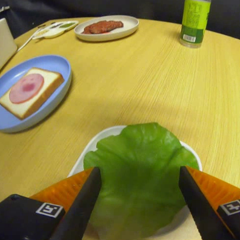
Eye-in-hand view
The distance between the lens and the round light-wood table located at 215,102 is 23 cm.
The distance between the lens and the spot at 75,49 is 37 cm.
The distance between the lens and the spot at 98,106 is 25 cm.
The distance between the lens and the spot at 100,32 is 40 cm.
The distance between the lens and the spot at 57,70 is 30 cm.
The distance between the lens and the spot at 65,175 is 19 cm.
